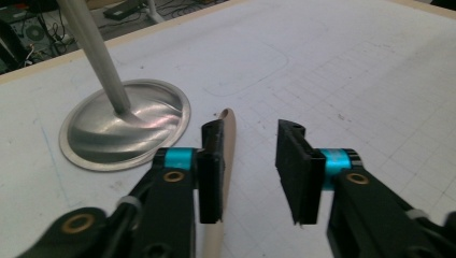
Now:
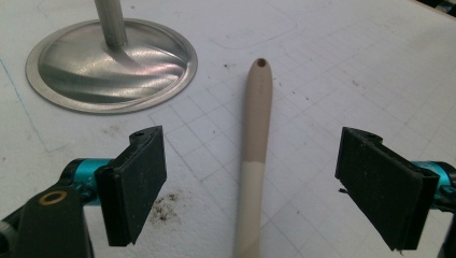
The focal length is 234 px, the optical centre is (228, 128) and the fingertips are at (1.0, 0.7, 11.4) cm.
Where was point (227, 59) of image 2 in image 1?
[217, 107]
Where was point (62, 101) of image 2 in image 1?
[82, 163]
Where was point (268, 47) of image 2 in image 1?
[257, 90]
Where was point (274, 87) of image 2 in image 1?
[256, 131]
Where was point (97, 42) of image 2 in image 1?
[109, 108]
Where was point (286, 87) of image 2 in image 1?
[269, 130]
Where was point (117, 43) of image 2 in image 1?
[123, 108]
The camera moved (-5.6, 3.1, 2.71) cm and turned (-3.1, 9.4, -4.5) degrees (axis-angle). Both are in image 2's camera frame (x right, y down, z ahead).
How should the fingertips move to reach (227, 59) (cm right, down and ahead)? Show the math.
Match in image 1: (217, 107)
Lens distortion: small
Corrected for the turn = (217, 107) rotated by (3.1, -9.4, 4.5) degrees = (180, 91)
Disparity in x = 180 - 227 = -47 px
Pixels from centre = 180 - 228 = -48 px
Depth = (focal length × move right - pixels from centre × move ahead) / disparity = (234 × (-5.6) - (-48) × 2.71) / (-47) = (-1310.4 - (-130.08)) / (-47) = -1180.32 / (-47) = 25.1 cm
Right of the camera = (x - centre x) × depth / focal length = (227 - 228) × 25.1 / 234 = -0.1 cm
Down from the camera = (y - centre y) × depth / focal length = (59 - 128) × 25.1 / 234 = -7.4 cm
From the fingertips = (right, down, depth) - fingertips = (-0.1, -7.4, 25.1) - (1.0, 0.7, 11.4) = (-1.1, -8.1, 13.7) cm
Is that point where the fingertips would close? no
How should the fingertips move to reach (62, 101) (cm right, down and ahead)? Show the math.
Match in image 1: (82, 163)
Lens distortion: small
Corrected for the turn = (82, 163) rotated by (3.1, -9.4, 4.5) degrees = (21, 139)
Disparity in x = 21 - 62 = -41 px
Pixels from centre = 21 - 228 = -207 px
Depth = (focal length × move right - pixels from centre × move ahead) / disparity = (234 × (-5.6) - (-207) × 2.71) / (-41) = (-1310.4 - (-560.97)) / (-41) = -749.43 / (-41) = 18.3 cm
Right of the camera = (x - centre x) × depth / focal length = (62 - 228) × 18.3 / 234 = -13.0 cm
Down from the camera = (y - centre y) × depth / focal length = (101 - 128) × 18.3 / 234 = -2.1 cm
From the fingertips = (right, down, depth) - fingertips = (-13.0, -2.1, 18.3) - (1.0, 0.7, 11.4) = (-14.0, -2.8, 6.9) cm
Is that point where the fingertips would close? no
